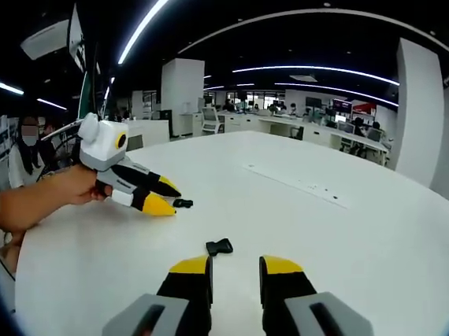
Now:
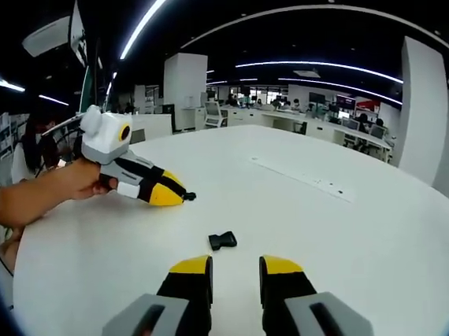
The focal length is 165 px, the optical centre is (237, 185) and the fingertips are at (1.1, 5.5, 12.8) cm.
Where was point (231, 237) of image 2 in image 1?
[227, 244]
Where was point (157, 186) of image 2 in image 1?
[151, 195]
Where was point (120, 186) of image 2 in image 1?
[115, 193]
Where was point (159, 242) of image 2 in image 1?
[156, 249]
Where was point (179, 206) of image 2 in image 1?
[172, 216]
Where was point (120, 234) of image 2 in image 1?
[117, 241]
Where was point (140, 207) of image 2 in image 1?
[135, 214]
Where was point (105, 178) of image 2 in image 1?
[101, 185]
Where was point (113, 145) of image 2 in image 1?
[110, 152]
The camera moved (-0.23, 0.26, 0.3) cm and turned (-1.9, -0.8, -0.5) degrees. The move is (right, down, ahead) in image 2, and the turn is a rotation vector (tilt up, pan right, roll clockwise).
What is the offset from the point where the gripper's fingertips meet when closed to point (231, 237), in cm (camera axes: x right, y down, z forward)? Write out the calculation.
Match in image 1: (227, 244)
Lens distortion: small
Corrected for the turn = (227, 244) rotated by (1.9, 0.8, 0.5) degrees = (229, 238)
Disparity in x = 229 - 231 = -2 px, too small to triangulate
Depth ≈ 17.8 cm
Right of the camera ≈ -0.7 cm
Down from the camera ≈ 5.9 cm
From the fingertips = (right, down, depth) - fingertips = (-0.7, 5.9, 17.8) - (1.1, 5.5, 12.8) = (-1.8, 0.4, 5.0) cm
Between the fingers? no
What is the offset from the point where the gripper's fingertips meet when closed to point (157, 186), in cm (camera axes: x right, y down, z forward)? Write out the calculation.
Match in image 1: (151, 195)
Lens distortion: small
Corrected for the turn = (151, 195) rotated by (1.9, 0.8, 0.5) degrees = (154, 189)
Disparity in x = 154 - 157 = -3 px, too small to triangulate
Depth ≈ 21.3 cm
Right of the camera ≈ -11.2 cm
Down from the camera ≈ 0.2 cm
From the fingertips = (right, down, depth) - fingertips = (-11.2, 0.2, 21.3) - (1.1, 5.5, 12.8) = (-12.3, -5.3, 8.5) cm
Between the fingers? no
